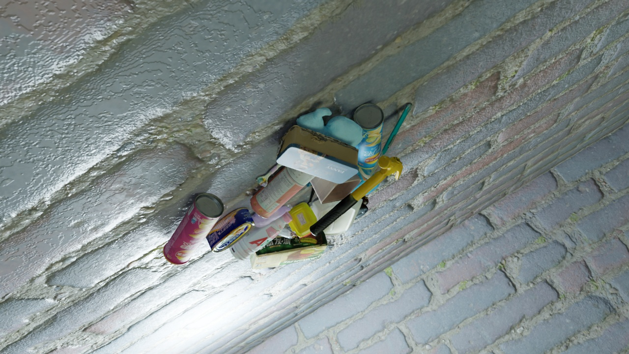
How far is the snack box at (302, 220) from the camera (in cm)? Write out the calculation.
Edges: (293, 207), (310, 234)
Actual span parallel to the image plane ≈ 9.7 cm
Span in pixels = √((310 - 293)² + (234 - 207)²) = 32 px
Focal length ≈ 450 px
Depth = focal length · actual span / span in pixels = 450 · 9.7 / 32 = 136.4 cm
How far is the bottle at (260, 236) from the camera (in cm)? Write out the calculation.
Edges: (234, 256), (289, 214)
Actual span parallel to the image plane ≈ 20.3 cm
Span in pixels = √((289 - 234)² + (256 - 214)²) = 69 px
Depth = focal length · actual span / span in pixels = 450 · 20.3 / 69 = 132.4 cm
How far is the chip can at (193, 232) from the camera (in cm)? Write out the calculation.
Edges: (215, 195), (170, 262)
Actual span parallel to the image plane ≈ 19.0 cm
Span in pixels = √((215 - 170)² + (262 - 195)²) = 81 px
Depth = focal length · actual span / span in pixels = 450 · 19.0 / 81 = 105.6 cm
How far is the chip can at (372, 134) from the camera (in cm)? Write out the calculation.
Edges: (369, 103), (362, 167)
Actual span parallel to the image plane ≈ 15.9 cm
Span in pixels = √((369 - 362)² + (167 - 103)²) = 64 px
Depth = focal length · actual span / span in pixels = 450 · 15.9 / 64 = 111.8 cm
